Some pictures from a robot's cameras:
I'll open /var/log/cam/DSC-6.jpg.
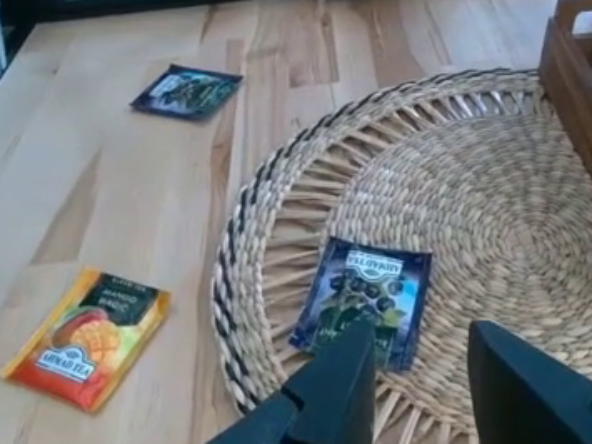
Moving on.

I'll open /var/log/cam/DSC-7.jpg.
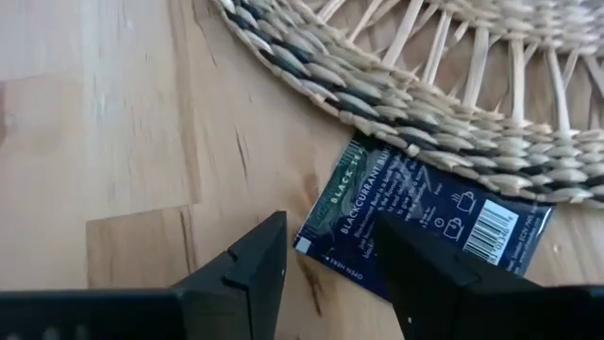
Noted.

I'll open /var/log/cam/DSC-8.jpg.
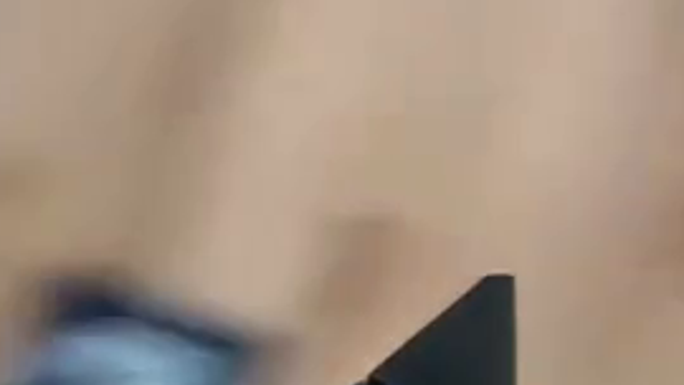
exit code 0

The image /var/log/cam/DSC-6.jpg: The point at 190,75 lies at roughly 50.9 cm from the camera.
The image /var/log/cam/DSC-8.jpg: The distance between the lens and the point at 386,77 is 24.3 cm.
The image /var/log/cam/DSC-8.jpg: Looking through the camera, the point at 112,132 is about 25.0 cm away.
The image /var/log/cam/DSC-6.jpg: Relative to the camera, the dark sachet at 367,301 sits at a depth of 29.4 cm.
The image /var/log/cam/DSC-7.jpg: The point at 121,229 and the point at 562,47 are 17.4 cm apart.
